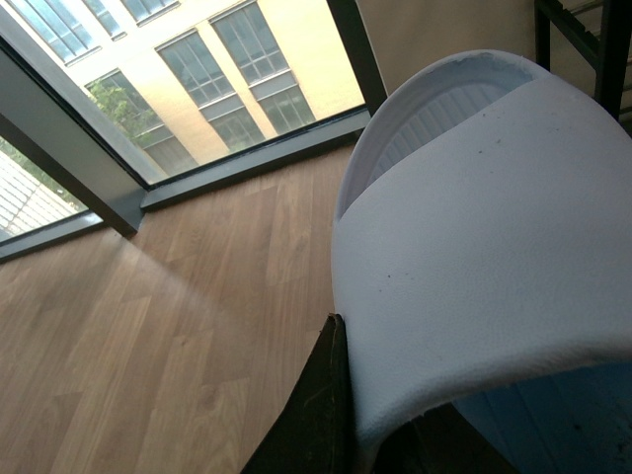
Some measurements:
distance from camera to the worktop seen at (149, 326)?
Can't see any worktop
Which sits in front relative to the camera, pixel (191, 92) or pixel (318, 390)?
Pixel (318, 390)
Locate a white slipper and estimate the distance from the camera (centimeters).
(484, 266), 6.6 centimeters
